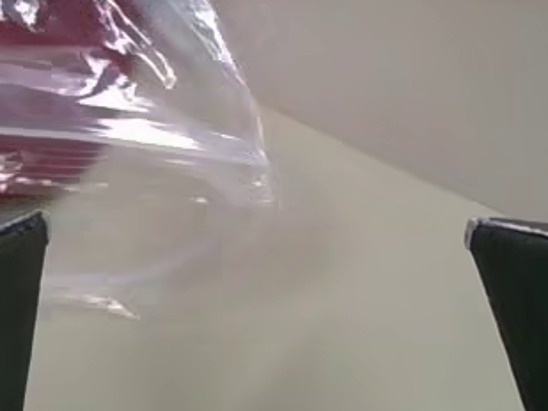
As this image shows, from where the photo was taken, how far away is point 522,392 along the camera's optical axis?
0.314 feet

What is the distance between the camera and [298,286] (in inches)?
6.62

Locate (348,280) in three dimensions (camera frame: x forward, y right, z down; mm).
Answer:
(171, 18, 18)

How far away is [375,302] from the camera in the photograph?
168 millimetres

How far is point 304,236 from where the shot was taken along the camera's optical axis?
0.180m

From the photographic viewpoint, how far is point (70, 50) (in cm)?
20.0

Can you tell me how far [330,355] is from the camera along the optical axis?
15.5 cm

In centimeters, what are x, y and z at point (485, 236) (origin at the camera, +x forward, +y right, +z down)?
(10.3, 3.0, 0.4)

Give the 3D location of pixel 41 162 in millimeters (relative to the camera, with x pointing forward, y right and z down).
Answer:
(177, -60, -11)

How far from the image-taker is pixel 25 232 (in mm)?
90

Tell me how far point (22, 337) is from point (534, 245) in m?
0.065

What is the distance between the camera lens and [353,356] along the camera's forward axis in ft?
0.510

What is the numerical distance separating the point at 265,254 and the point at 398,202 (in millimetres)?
43

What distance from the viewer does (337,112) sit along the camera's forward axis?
0.219 metres
